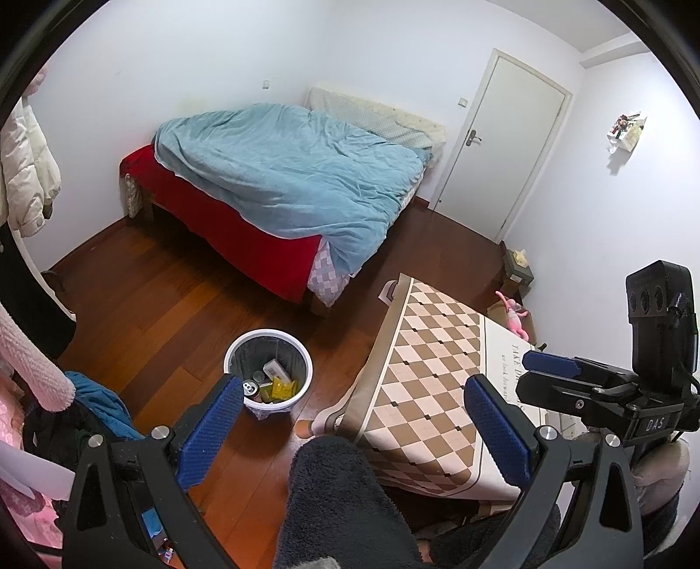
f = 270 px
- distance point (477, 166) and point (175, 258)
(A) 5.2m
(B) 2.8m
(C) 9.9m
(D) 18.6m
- (B)
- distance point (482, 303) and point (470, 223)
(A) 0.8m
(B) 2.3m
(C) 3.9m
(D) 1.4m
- (D)
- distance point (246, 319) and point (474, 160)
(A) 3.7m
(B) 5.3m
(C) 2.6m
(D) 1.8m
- (C)
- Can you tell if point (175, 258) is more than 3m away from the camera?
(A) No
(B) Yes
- (A)
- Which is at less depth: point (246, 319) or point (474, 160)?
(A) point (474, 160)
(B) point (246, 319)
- (B)
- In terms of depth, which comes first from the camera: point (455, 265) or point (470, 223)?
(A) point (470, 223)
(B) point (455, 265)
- (B)
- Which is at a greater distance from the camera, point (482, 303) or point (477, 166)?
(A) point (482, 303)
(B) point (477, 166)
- (B)
